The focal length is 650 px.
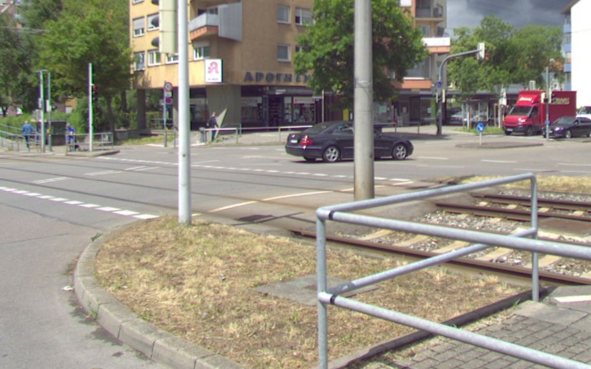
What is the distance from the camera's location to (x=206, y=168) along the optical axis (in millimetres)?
21510

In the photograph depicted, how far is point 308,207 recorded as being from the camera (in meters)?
10.9

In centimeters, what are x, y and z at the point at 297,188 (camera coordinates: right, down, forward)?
(6, 6, 1443)

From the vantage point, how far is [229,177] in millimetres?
17777

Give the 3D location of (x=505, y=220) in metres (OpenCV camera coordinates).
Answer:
(3.36, 0.57, 10.23)

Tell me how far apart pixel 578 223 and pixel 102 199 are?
28.6 ft

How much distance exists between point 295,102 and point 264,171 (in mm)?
29698

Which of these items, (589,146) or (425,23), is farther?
(425,23)

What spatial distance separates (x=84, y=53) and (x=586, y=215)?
143 feet

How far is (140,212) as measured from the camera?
10.9 m

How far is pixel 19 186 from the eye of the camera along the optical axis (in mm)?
16355

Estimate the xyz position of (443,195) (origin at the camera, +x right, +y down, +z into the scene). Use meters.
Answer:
(2.83, 0.21, 12.26)

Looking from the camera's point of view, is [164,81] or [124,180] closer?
[124,180]

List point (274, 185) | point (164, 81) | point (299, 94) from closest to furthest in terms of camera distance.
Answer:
point (274, 185)
point (299, 94)
point (164, 81)

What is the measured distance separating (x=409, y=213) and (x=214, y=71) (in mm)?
33940

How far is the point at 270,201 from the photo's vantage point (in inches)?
463

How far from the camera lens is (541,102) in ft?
147

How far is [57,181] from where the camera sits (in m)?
17.3

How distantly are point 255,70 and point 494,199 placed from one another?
35.4m

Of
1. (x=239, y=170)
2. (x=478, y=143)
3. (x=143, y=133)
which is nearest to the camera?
(x=239, y=170)

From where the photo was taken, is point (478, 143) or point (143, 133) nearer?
point (478, 143)

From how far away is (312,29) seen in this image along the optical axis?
135ft

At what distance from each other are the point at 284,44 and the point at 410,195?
3656 cm
